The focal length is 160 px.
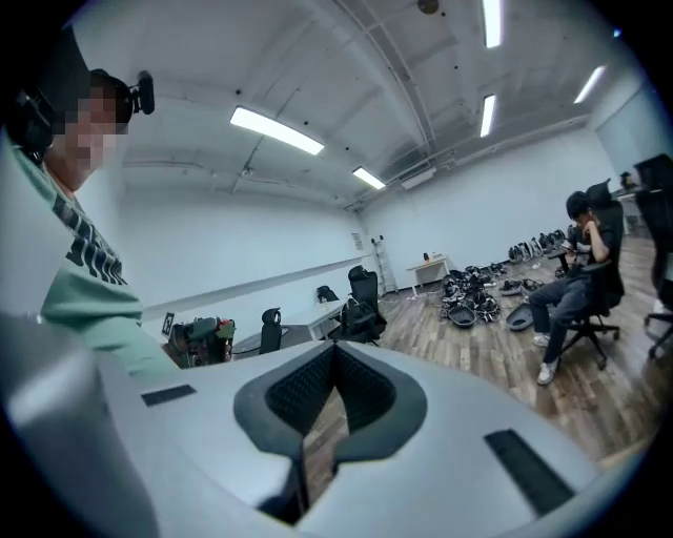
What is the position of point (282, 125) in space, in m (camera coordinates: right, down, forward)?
(-0.577, -1.499, 1.327)

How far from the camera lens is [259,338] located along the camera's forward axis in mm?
1872

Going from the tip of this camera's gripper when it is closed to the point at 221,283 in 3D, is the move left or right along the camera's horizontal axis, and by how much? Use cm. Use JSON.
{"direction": "left", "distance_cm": 161.6}

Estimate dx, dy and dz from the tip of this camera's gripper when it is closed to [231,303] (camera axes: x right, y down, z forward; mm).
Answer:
(-1501, 497, 1919)

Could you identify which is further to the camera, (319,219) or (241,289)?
(319,219)

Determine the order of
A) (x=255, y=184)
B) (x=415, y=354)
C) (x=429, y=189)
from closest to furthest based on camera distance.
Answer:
(x=415, y=354), (x=255, y=184), (x=429, y=189)

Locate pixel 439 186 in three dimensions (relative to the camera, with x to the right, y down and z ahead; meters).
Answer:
(2.868, -2.200, 3.717)

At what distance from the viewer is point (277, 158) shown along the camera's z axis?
7.510ft

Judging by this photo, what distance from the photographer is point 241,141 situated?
1694 millimetres

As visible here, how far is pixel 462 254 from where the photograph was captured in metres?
3.62

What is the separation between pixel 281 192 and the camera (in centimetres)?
305.1

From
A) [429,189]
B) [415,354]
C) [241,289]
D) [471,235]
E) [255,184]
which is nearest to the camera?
[415,354]

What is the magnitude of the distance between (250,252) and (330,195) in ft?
7.71

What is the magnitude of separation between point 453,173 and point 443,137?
104.4 centimetres

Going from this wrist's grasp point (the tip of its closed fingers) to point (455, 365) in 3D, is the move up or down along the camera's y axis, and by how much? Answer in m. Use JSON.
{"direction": "down", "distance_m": 0.912}

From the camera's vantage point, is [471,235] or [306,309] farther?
[471,235]

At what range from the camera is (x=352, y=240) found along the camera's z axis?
4689mm

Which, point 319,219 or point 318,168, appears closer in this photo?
point 318,168

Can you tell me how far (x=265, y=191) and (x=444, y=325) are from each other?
3845 mm

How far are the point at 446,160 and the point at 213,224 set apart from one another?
16.755 feet

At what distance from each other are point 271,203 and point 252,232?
0.80 m

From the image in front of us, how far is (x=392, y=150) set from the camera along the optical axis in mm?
3084

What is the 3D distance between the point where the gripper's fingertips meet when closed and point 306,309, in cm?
286.5

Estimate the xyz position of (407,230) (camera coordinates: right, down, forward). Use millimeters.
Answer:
(2146, -1043, 4496)

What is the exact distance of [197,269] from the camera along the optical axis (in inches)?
68.52

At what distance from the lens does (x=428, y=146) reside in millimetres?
2908

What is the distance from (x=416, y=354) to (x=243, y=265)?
2688mm
